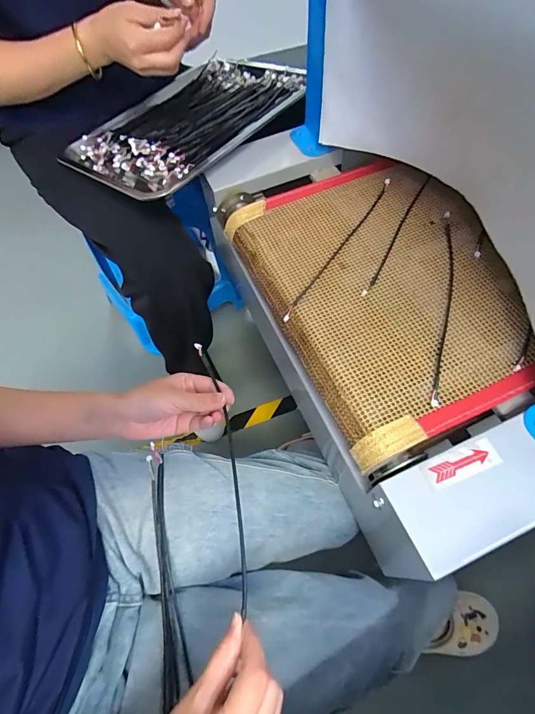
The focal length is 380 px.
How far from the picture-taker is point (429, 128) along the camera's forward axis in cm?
46.4

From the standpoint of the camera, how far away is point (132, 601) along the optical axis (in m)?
0.386

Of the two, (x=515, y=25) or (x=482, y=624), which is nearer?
(x=515, y=25)

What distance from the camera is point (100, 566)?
0.380 metres

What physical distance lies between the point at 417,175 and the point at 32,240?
210.0 cm

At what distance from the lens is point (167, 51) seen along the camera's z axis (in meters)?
0.520

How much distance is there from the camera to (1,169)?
174.7 cm

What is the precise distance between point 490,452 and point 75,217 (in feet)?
2.440

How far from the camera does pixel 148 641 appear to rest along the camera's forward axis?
14.49 inches

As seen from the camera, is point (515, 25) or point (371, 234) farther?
point (371, 234)

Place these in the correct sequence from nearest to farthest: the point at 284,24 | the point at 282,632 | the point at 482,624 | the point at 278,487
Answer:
1. the point at 282,632
2. the point at 278,487
3. the point at 482,624
4. the point at 284,24

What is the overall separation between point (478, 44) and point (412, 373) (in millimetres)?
304

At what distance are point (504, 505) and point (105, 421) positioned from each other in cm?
37.2

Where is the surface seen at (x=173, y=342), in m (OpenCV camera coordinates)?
(-0.172, -0.027, 0.692)

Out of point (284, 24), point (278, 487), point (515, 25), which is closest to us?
point (515, 25)

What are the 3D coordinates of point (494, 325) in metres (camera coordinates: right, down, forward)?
(0.262, -0.036, 0.438)

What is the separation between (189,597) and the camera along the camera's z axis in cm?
41.1

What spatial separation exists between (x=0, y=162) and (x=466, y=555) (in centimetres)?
223.2

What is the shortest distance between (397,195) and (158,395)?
1.424 ft

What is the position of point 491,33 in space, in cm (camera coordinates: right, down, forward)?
(18.5, -26.8, 31.4)

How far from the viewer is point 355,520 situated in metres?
0.504

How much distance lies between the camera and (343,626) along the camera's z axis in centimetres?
42.0

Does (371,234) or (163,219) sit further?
(163,219)
